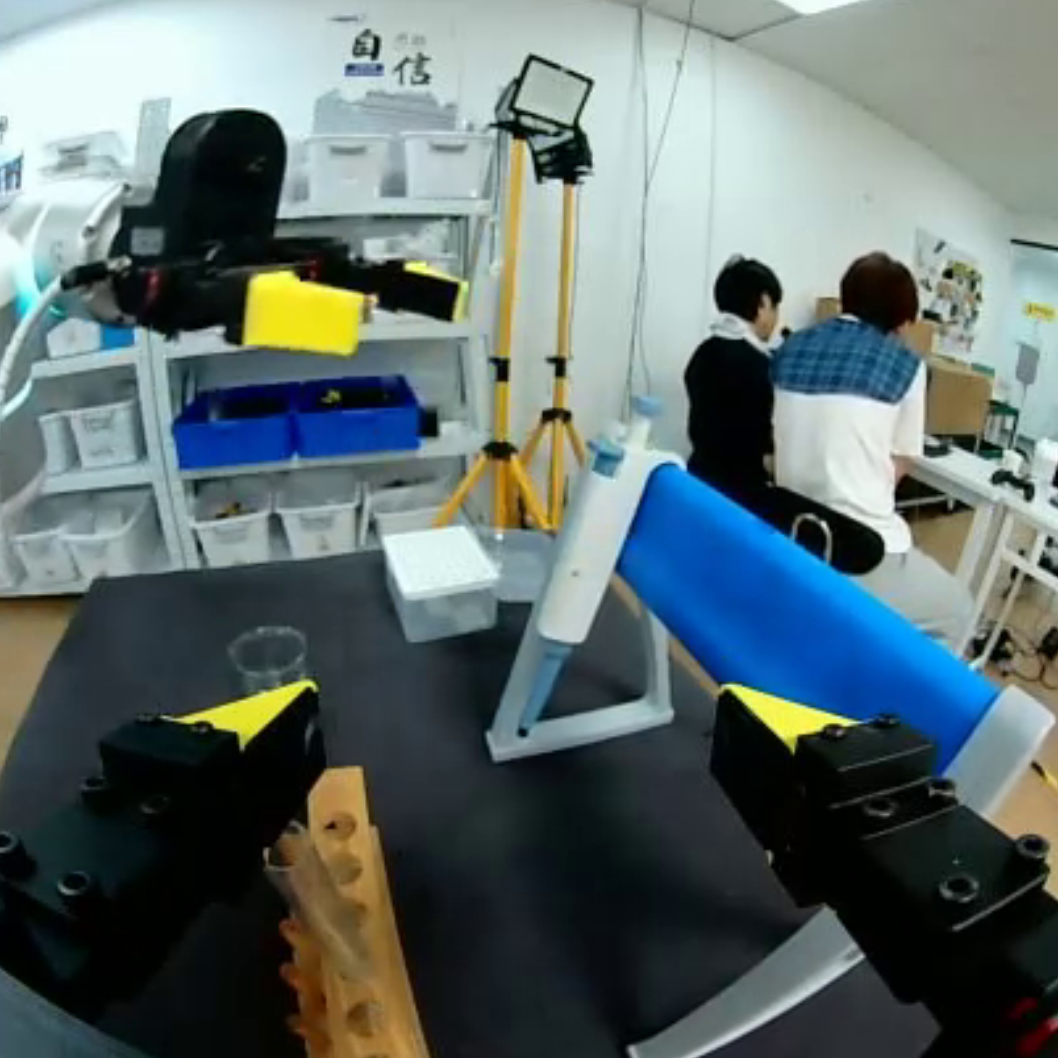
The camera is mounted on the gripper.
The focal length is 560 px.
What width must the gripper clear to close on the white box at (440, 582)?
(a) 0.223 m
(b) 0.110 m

b

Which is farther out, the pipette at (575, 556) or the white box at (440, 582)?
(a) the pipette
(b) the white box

b

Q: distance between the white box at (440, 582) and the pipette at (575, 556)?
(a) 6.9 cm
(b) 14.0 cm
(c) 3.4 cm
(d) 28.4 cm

d

